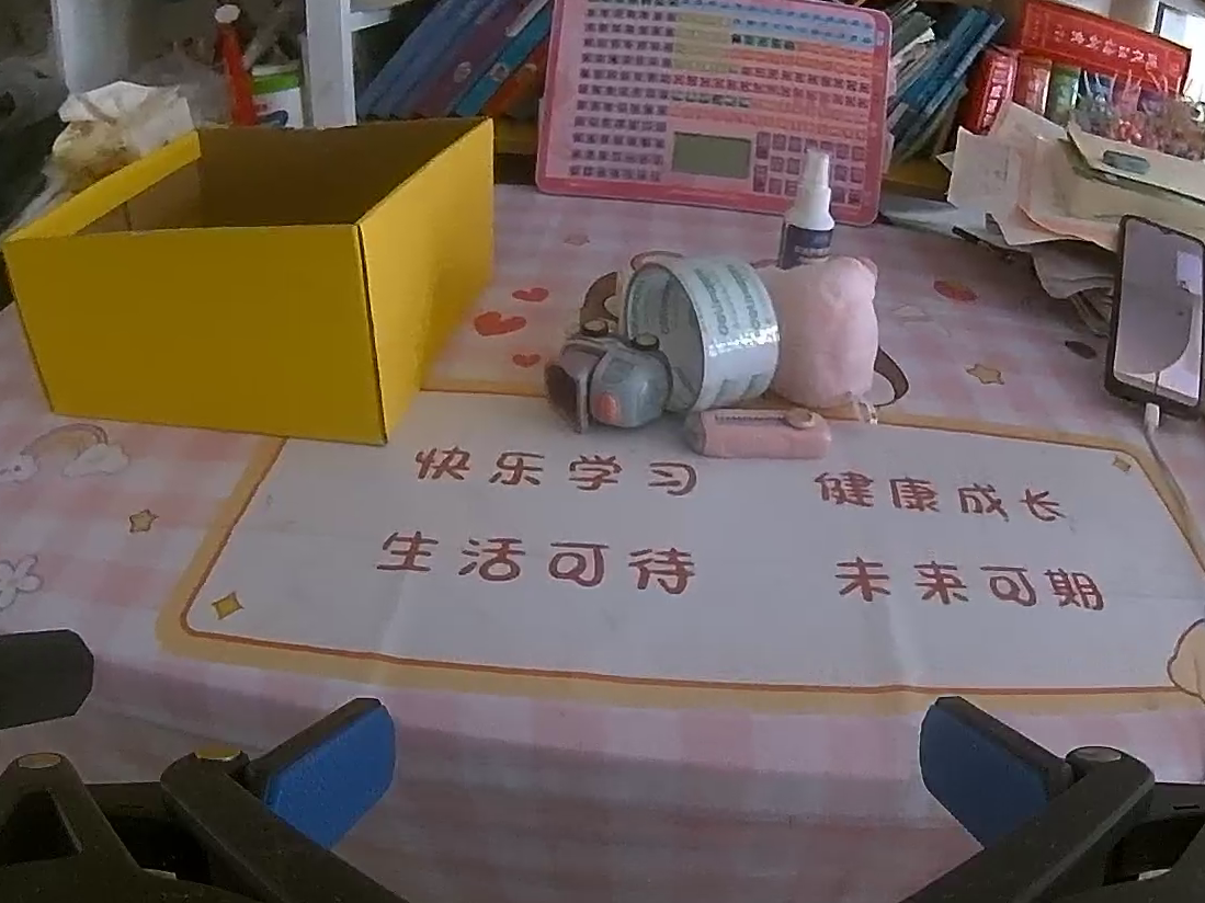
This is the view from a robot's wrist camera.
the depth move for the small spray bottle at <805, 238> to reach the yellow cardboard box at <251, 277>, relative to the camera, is closer
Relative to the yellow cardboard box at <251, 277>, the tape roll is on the right in the image.
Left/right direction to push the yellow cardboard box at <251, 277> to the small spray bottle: right.
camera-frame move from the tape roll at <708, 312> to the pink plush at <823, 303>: 6.2 centimetres right, 1.3 centimetres up and 2.5 centimetres forward
